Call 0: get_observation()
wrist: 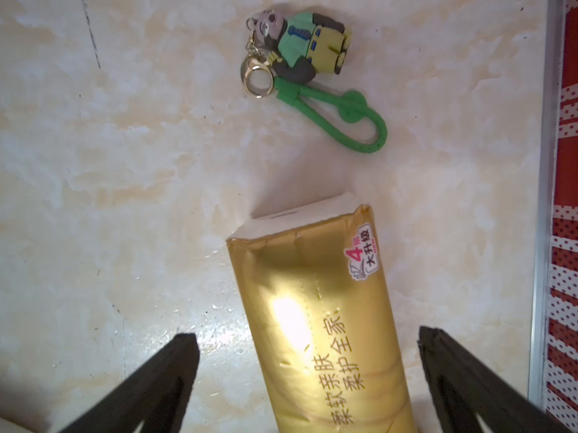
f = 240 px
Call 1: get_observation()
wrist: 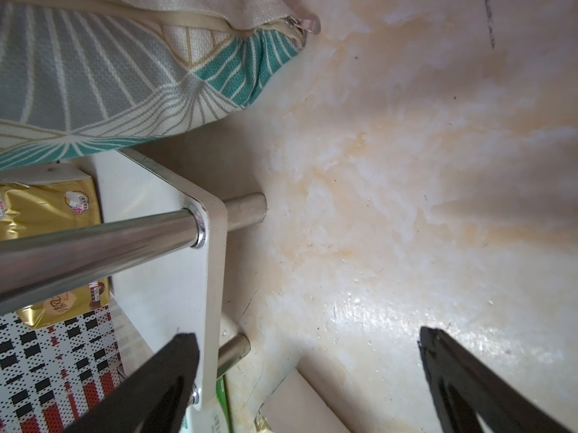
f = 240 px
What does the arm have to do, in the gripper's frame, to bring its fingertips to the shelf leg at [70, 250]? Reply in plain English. Roughly 120 millimeters to the left, 17 millimeters up and 37 millimeters forward.
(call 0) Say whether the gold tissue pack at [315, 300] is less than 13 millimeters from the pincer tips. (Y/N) N.
